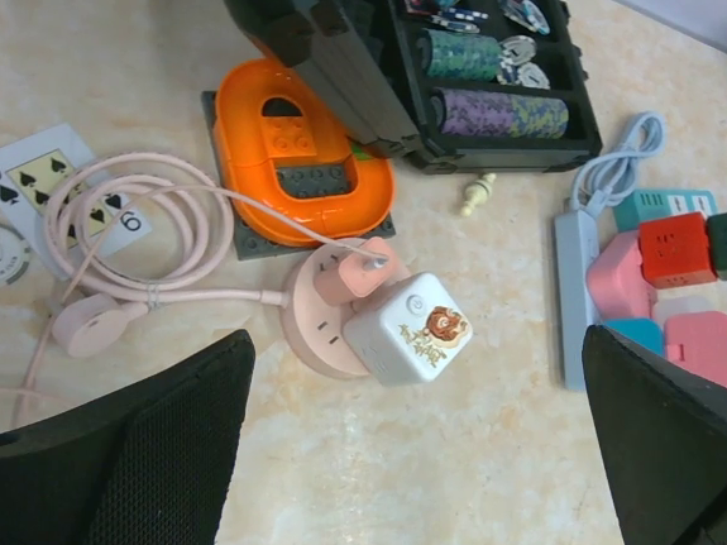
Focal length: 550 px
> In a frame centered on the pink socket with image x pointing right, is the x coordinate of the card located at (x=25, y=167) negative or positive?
negative
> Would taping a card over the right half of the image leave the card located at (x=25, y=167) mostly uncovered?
yes
